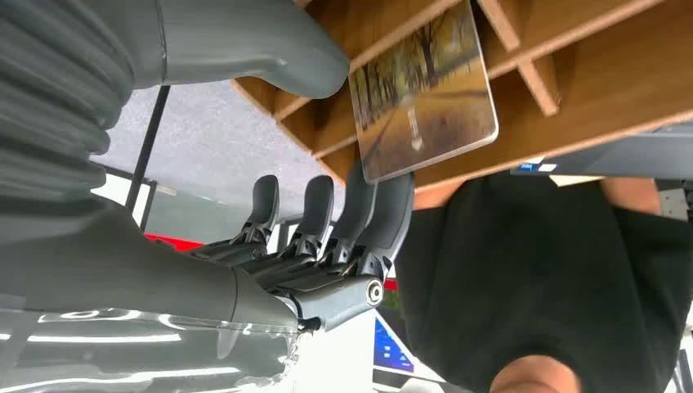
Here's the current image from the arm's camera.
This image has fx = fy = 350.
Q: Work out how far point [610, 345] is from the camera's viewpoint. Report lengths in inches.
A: 16.7
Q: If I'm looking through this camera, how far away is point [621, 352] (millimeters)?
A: 419
